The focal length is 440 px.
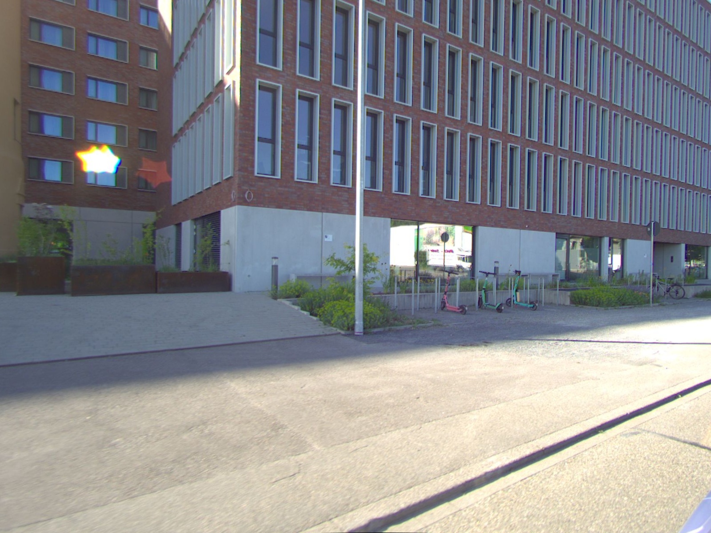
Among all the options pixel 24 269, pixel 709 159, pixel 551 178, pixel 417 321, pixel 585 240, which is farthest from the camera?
pixel 709 159

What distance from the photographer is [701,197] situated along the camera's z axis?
3207 centimetres

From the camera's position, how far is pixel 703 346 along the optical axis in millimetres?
8216

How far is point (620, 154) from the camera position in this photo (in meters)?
25.6

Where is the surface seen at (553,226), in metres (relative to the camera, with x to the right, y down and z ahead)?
(10.21, -1.97, 22.24)

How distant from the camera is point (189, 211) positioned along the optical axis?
64.3 ft

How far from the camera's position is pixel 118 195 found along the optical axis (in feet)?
110

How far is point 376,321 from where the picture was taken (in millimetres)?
9111

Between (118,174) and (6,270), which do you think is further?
(118,174)

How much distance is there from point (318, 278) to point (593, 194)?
17.9 meters

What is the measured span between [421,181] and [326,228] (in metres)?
5.80

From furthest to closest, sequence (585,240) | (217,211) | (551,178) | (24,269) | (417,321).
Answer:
1. (585,240)
2. (551,178)
3. (217,211)
4. (24,269)
5. (417,321)

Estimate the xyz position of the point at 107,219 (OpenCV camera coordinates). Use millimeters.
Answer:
(-18060, -3317, 33167)

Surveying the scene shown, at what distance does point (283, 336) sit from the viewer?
8.14m

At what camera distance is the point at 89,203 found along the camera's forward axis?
32.5m

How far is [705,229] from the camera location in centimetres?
3245

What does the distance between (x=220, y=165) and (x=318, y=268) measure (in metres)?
4.74

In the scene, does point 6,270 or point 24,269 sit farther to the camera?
point 6,270

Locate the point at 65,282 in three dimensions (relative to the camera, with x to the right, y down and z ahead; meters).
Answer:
(-8.29, 0.43, 13.08)

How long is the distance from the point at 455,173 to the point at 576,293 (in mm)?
6809

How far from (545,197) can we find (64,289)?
2022 cm

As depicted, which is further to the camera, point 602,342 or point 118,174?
point 118,174

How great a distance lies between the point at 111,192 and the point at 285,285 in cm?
2710
